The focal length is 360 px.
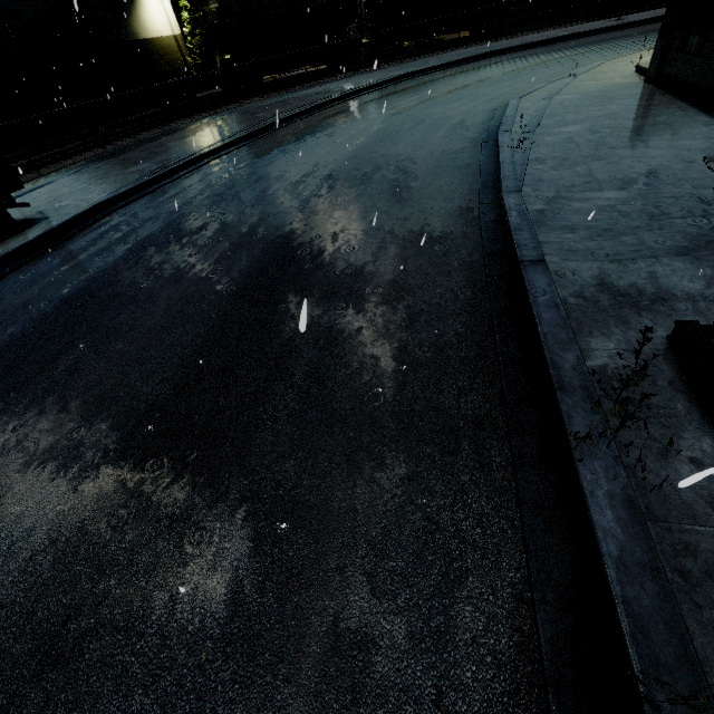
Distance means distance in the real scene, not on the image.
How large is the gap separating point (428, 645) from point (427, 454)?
1.40 meters

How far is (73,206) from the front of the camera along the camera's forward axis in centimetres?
1098

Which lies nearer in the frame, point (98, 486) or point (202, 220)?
point (98, 486)

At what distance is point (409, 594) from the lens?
253cm

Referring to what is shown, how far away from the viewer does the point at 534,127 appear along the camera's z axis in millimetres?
9320

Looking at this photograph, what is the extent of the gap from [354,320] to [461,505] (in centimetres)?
282

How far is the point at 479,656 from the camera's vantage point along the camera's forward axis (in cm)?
223

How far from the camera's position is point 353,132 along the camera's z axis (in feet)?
44.5

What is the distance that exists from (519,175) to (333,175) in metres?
5.07

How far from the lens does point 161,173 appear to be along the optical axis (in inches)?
488

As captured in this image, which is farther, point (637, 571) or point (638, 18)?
point (638, 18)

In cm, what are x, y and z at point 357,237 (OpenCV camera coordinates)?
(1, -232, 690)

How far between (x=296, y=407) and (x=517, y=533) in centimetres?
240

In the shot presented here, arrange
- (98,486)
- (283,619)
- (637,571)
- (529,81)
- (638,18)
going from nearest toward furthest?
(637,571) → (283,619) → (98,486) → (529,81) → (638,18)

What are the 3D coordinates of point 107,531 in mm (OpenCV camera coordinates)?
(-2266, 1587, 3244)

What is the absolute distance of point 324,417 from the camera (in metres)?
3.81

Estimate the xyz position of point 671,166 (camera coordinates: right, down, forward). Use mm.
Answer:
(5598, -3390, 6363)

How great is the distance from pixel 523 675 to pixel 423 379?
2485 millimetres

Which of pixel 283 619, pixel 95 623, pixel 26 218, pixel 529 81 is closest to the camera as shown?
pixel 283 619

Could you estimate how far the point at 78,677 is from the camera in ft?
8.13

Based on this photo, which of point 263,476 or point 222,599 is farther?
point 263,476

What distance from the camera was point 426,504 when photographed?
297 cm

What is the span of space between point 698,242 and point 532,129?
20.9 feet
